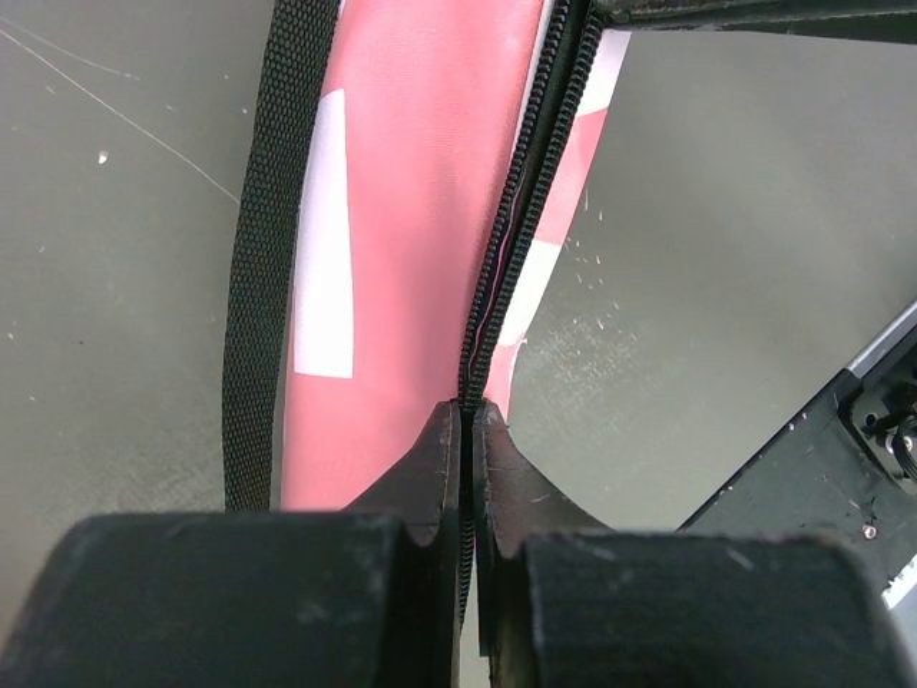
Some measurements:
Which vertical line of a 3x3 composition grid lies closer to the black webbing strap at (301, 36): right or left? left
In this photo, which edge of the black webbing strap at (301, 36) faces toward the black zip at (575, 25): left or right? right
